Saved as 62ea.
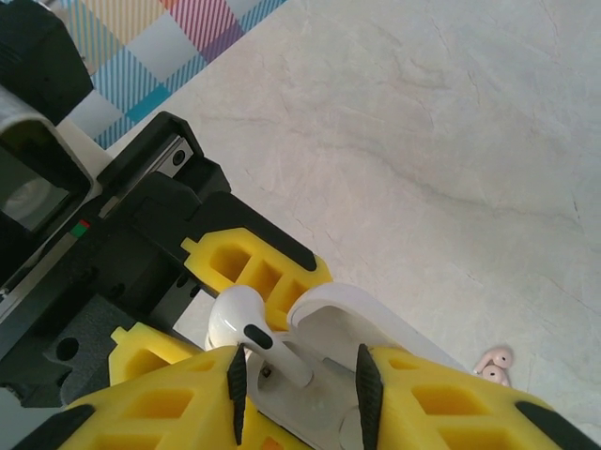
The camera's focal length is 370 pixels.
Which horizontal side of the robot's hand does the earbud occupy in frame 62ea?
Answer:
right
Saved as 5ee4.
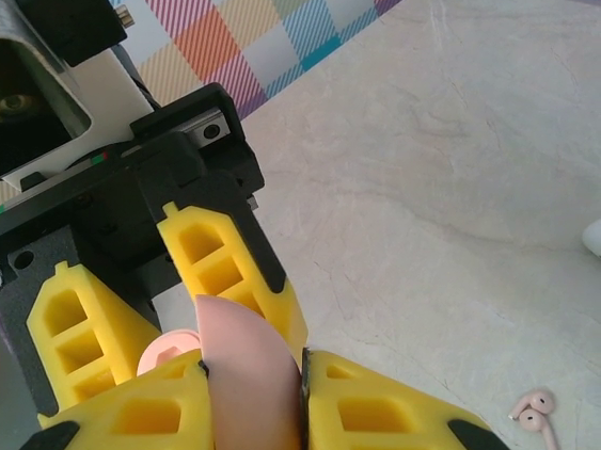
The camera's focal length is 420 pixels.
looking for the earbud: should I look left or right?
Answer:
right
